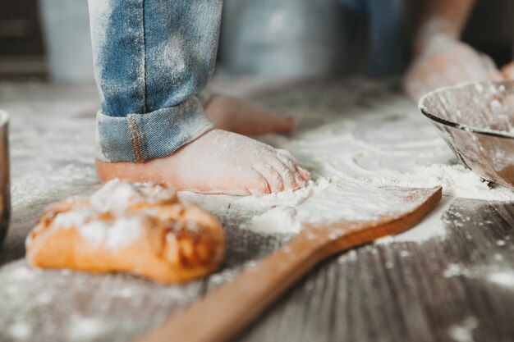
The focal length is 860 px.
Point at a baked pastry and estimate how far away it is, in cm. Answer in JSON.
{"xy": [129, 234], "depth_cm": 43.7}
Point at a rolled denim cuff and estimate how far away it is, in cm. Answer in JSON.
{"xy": [149, 132], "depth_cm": 55.4}
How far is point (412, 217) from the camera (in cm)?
49.1
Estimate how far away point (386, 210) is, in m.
0.490
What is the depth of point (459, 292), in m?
0.433
